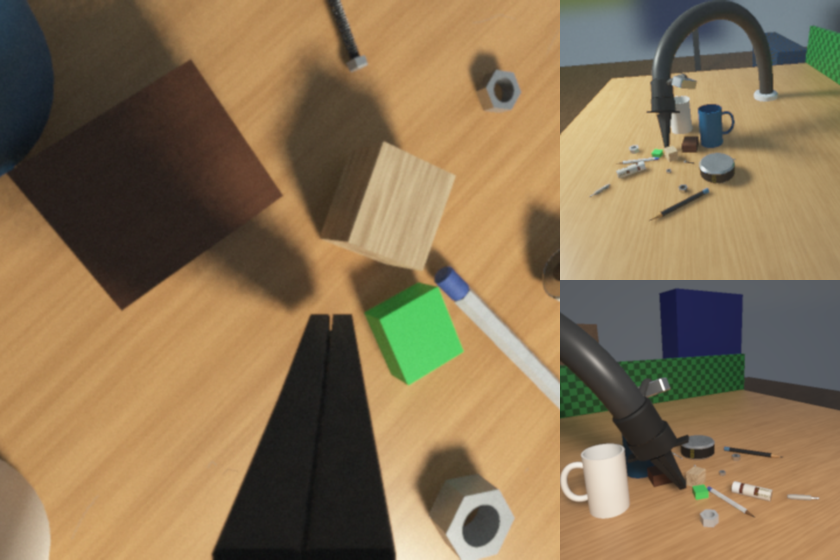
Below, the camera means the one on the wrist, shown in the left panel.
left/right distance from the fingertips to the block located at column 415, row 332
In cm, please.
Estimate: 2.8 cm right.

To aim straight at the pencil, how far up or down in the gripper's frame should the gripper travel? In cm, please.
That's 2.4 cm down, gripper frame.

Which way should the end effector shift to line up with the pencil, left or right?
That's right.

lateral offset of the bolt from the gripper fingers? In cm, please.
0.5 cm right to line up with the bolt.

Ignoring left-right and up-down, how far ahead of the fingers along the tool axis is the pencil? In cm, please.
About 2.4 cm along the axis.

